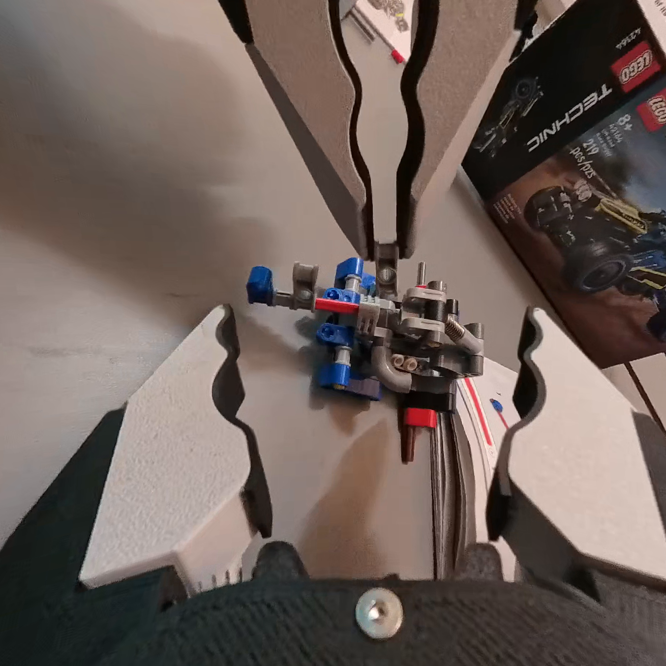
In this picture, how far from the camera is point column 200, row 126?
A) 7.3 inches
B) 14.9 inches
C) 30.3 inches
A) 7.3 inches
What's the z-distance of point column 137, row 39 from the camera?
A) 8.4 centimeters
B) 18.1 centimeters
B) 18.1 centimeters
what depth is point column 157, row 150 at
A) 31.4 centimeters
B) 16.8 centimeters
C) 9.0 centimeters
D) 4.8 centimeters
B) 16.8 centimeters
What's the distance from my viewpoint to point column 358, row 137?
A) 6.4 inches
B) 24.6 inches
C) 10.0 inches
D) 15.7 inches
C) 10.0 inches
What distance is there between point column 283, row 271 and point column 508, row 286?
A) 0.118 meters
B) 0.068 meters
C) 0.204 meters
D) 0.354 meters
C) 0.204 meters
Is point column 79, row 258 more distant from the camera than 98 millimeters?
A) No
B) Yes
B) Yes
